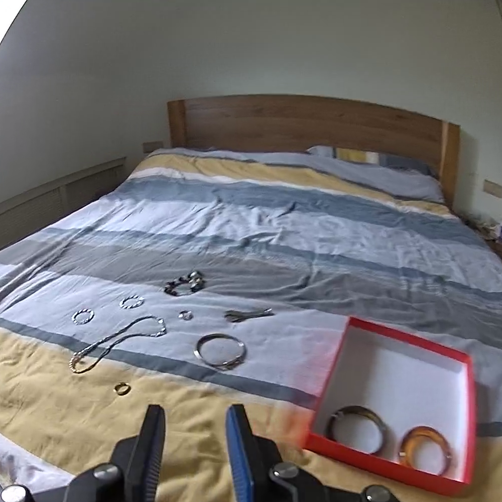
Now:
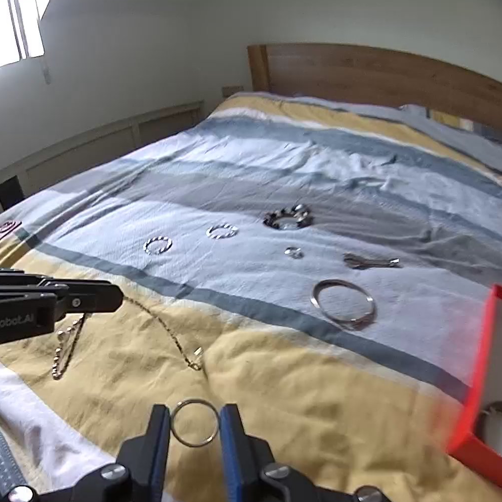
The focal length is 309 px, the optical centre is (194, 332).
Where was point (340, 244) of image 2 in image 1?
[223, 303]
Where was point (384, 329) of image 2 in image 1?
[251, 366]
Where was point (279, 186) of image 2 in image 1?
[180, 254]
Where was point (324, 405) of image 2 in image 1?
[201, 424]
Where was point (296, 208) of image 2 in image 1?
[191, 275]
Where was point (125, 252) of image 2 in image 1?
[58, 323]
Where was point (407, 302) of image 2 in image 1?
[273, 343]
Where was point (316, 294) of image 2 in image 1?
[198, 347]
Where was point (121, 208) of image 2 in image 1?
[53, 282]
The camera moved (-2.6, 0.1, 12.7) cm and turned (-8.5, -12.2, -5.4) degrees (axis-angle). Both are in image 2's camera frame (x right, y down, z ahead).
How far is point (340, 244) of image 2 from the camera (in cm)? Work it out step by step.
In image 1: (223, 303)
Lens distortion: too large to triangulate
Depth ≈ 36.7 cm
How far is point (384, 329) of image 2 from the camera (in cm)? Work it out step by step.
In image 1: (251, 366)
Lens distortion: too large to triangulate
Depth ≈ 25.8 cm
